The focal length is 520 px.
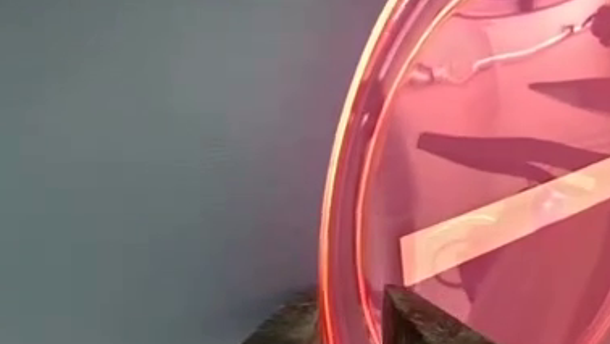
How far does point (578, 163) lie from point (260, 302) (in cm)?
8.7

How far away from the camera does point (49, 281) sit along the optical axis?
0.073 meters

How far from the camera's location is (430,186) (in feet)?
0.345

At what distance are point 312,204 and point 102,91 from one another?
1.53 inches

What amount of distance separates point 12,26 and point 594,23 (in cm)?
11.9

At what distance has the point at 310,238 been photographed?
0.094 m

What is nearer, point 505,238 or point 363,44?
point 363,44

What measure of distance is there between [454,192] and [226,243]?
50 millimetres

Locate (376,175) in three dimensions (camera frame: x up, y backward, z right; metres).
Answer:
(-0.001, -0.098, 0.013)

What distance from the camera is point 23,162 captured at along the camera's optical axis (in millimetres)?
70

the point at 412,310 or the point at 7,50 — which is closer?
the point at 7,50

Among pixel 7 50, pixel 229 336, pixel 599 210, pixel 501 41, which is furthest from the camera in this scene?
pixel 599 210

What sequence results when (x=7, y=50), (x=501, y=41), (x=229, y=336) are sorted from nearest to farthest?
1. (x=7, y=50)
2. (x=229, y=336)
3. (x=501, y=41)

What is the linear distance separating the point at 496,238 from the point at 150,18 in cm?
8.5

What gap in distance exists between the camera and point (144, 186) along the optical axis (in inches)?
3.06

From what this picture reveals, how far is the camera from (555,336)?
0.437 ft

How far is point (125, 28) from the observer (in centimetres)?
7.4

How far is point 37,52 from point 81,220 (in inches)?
0.90

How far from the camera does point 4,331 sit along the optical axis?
7.1 centimetres

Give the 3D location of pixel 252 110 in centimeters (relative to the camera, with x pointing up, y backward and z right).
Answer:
(1.0, -8.5, -0.8)

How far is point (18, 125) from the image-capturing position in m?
0.069

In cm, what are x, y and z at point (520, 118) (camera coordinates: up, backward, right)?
(1.1, -11.5, 4.7)

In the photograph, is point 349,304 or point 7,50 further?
point 349,304
